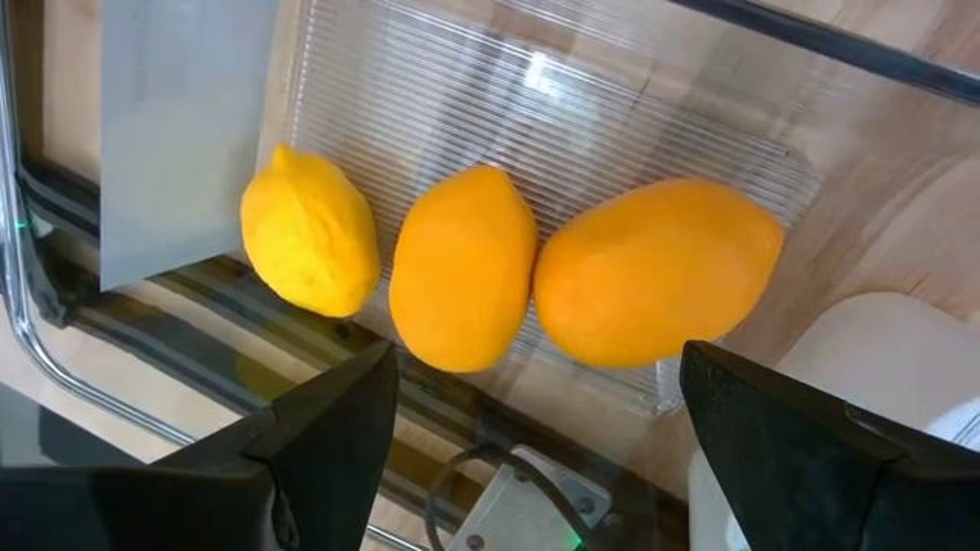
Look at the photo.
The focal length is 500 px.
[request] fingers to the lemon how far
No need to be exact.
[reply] 0.11 m
